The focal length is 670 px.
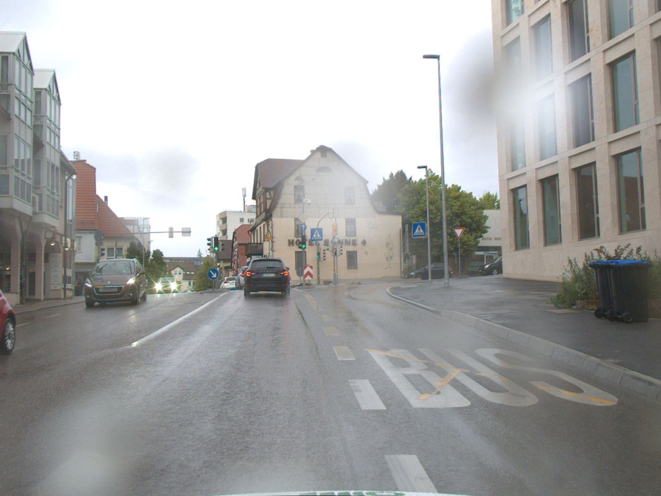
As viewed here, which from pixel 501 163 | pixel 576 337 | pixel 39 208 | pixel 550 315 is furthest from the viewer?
pixel 501 163

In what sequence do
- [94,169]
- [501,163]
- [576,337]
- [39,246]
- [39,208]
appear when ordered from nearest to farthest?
[576,337], [39,208], [39,246], [501,163], [94,169]

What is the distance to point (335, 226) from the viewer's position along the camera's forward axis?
180ft

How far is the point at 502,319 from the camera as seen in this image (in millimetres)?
13282

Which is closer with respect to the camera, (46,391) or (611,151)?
(46,391)

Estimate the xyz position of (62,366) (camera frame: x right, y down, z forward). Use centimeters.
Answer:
(-382, 161, 943)

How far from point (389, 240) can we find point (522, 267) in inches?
1237

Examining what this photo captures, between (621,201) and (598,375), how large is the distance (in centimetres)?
2197

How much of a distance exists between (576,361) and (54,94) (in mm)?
26463

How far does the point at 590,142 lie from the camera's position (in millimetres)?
29423

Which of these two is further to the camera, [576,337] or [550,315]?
[550,315]

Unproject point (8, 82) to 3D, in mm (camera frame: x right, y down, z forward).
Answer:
(-11832, -5774, 24208)

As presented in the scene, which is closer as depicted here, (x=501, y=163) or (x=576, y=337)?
(x=576, y=337)

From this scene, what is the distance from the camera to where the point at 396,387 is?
24.9 ft

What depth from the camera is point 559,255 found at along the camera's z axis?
3179 cm

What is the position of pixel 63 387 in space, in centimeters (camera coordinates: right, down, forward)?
(-317, 158, 787)

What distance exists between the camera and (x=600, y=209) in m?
28.8

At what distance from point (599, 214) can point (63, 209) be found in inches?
989

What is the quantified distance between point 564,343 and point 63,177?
28.7 m

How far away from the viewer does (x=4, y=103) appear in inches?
950

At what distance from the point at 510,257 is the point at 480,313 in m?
22.2

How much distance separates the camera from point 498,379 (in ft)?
27.0

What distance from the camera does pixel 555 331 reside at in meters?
11.5
